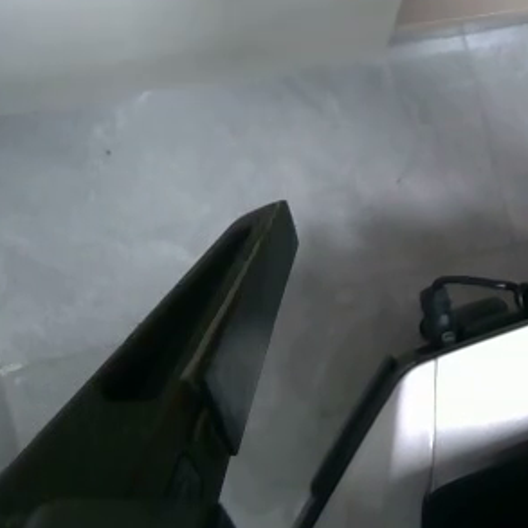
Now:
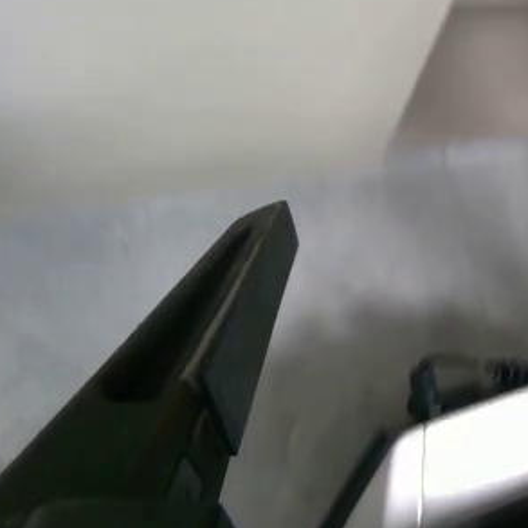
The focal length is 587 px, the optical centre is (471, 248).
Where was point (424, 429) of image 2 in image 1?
[436, 361]
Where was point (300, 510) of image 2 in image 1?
[314, 425]
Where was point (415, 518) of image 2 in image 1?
[427, 453]
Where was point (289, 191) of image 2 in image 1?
[286, 85]
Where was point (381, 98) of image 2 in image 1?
out of view
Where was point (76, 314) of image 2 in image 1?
[63, 226]
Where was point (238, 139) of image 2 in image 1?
[209, 24]
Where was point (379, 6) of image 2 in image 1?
out of view
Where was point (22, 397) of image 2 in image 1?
[16, 313]
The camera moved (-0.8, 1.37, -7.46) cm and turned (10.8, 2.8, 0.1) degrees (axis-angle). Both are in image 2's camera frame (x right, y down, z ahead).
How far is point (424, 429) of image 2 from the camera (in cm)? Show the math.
Same point in image 1: (436, 361)
Lens distortion: small
Corrected for the turn = (436, 361) rotated by (-10.8, -2.8, -0.1) degrees = (405, 482)
Disparity in y = 482 − 429 = 53 px
Pixels from centre = 482 − 248 = 234 px
Depth = (focal length × move down − pixels from centre × move ahead) / disparity = (587 × 1.37 − 234 × (-7.46)) / 53 = (804.19 − (-1745.64)) / 53 = 2549.83 / 53 = 48.1 cm
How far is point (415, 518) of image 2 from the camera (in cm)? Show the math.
Same point in image 1: (427, 453)
Lens distortion: small
Corrected for the turn = (427, 453) rotated by (-10.8, -2.8, -0.1) degrees = (393, 589)
Disparity in y = 589 − 518 = 71 px
Pixels from centre = 589 − 248 = 341 px
Depth = (focal length × move down − pixels from centre × move ahead) / disparity = (587 × 1.37 − 341 × (-7.46)) / 71 = (804.19 − (-2543.86)) / 71 = 3348.05 / 71 = 47.2 cm
